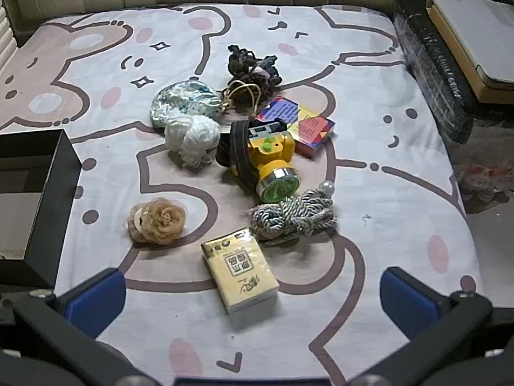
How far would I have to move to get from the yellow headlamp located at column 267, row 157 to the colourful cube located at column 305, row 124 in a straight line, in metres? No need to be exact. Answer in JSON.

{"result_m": 0.10}

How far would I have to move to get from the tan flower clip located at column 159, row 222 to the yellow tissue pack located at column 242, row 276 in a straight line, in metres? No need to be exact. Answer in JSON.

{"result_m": 0.11}

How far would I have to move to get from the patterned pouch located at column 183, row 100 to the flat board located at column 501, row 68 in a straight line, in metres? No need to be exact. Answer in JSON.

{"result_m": 0.43}

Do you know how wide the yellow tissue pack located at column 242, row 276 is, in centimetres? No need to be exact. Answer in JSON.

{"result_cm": 6}

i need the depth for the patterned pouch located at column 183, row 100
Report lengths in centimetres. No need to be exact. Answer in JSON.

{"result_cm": 52}

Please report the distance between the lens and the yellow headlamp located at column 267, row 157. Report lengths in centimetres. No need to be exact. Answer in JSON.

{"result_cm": 44}

